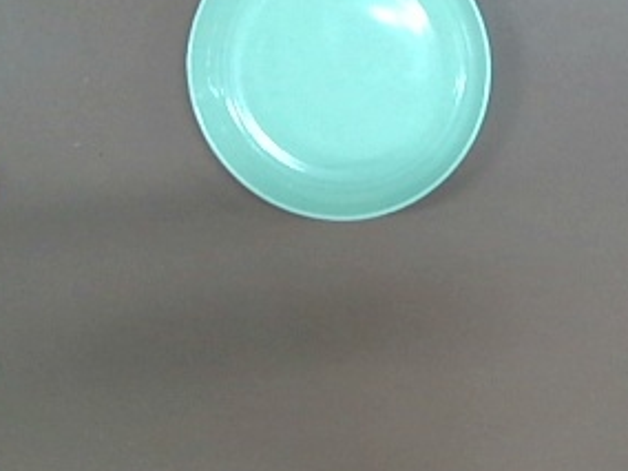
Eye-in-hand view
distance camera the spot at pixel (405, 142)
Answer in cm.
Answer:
It's about 58.3 cm away.
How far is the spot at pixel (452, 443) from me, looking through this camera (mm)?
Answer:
The spot at pixel (452, 443) sits about 627 mm away.
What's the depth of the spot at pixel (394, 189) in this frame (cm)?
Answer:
Approximately 57.8 cm.
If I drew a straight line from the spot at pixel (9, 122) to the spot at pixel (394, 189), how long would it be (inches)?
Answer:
Roughly 10.6 in in a straight line.
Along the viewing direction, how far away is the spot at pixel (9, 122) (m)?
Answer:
It's about 0.631 m away.
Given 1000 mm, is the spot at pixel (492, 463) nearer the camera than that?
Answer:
Yep
